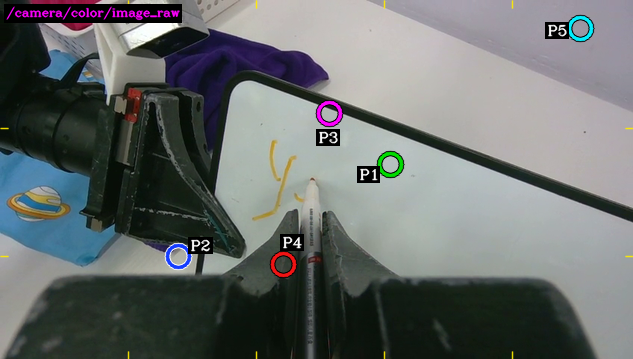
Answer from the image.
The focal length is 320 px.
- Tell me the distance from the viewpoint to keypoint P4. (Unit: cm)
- The camera is separated from keypoint P4 by 8.6 centimeters.
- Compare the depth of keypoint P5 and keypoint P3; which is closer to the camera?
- Looking at keypoint P5 and keypoint P3, the camera sits closer to keypoint P3.
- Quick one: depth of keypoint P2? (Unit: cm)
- The distance from the camera to keypoint P2 is 32.0 centimeters.
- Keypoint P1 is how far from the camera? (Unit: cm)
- Relative to the camera, keypoint P1 sits at a depth of 18.5 centimeters.
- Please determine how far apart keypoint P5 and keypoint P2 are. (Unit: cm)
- Keypoint P5 and keypoint P2 sit about 58.1 centimeters from each other.
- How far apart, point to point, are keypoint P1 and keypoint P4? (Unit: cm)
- The direct distance between keypoint P1 and keypoint P4 works out to 11.6 centimeters.
